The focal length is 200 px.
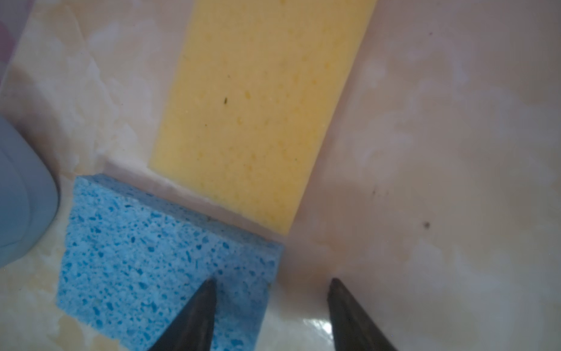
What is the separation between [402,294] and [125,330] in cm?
14.0

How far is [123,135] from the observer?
0.113m

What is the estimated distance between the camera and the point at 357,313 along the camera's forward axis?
0.072 m

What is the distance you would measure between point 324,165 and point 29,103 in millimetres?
192

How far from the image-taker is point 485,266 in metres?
0.087

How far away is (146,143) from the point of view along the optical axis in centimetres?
11.0

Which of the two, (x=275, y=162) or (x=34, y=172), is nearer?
(x=275, y=162)

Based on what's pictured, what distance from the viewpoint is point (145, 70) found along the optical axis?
10.8cm

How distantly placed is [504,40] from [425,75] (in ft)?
0.091

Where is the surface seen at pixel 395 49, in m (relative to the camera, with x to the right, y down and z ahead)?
(0.048, -0.050, 0.088)

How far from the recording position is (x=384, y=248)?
9.3cm

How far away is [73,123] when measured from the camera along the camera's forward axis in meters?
0.119

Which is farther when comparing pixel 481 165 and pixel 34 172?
pixel 34 172

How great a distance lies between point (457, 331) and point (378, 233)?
48 millimetres

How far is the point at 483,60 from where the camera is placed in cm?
8.3

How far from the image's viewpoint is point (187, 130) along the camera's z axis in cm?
8.7

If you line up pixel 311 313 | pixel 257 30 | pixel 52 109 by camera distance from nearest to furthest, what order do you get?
pixel 257 30 → pixel 311 313 → pixel 52 109

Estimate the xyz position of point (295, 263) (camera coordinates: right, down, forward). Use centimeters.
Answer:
(0.7, 4.0, 10.0)

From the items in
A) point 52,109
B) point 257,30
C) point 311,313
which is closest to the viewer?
point 257,30

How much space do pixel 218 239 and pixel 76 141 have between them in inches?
4.41

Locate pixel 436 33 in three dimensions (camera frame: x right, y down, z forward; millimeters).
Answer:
(63, -54, 85)

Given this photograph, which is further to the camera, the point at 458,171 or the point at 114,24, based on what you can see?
the point at 114,24

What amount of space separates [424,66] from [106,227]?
167 mm
